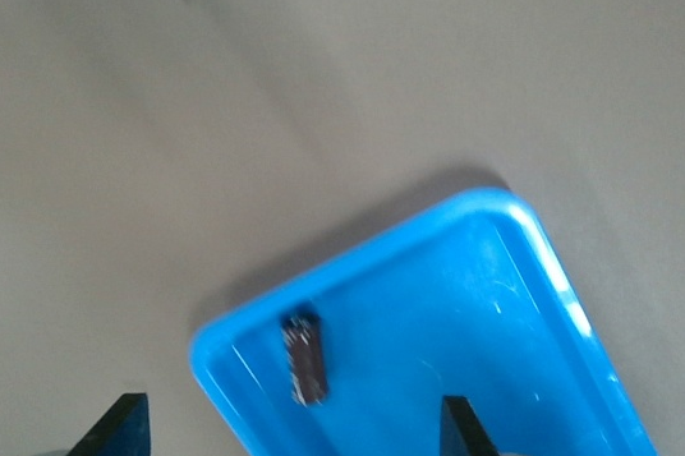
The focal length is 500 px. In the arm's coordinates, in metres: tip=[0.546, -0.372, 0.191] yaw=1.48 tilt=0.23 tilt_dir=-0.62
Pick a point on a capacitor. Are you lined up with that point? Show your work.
Capacitor: pixel (307, 359)
Going straight down, the gripper lands at: (338, 261)
Gap right in the picture ≈ -0.024 m
Gap up in the picture ≈ -0.077 m
Picture right, in the arm's axes = (cos(yaw), sin(yaw)) = (cos(1.48), sin(1.48)) = (0.091, 0.996)
Picture up, in the arm's axes = (-sin(yaw), cos(yaw)) = (-0.996, 0.091)
Move = gap right × picture right + gap up × picture up = -0.024 × (0.091, 0.996) + (-0.077) × (-0.996, 0.091) = (0.075, -0.031) m
Goal = tip + move = (0.546, -0.372) + (0.075, -0.031) = (0.621, -0.403) m
Length of the move = √(0.075² + (-0.031)²) = 0.081 m
Lined up (within 0.02 m)? 0.081 ≥ 0.02, so no
